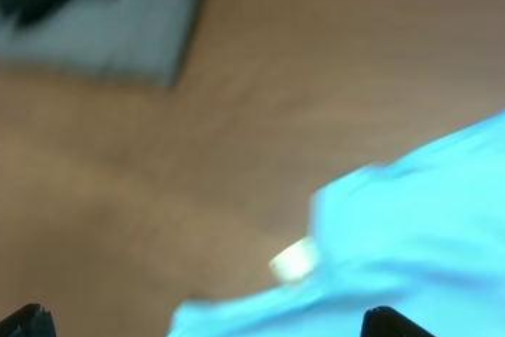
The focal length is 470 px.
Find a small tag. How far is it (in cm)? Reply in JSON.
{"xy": [294, 262], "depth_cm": 38.8}
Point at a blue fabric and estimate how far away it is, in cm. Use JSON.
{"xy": [499, 235], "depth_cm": 34.0}
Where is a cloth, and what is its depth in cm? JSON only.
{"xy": [115, 36], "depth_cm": 45.6}
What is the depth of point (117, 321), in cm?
43.0
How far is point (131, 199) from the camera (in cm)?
46.1
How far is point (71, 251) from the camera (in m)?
0.47
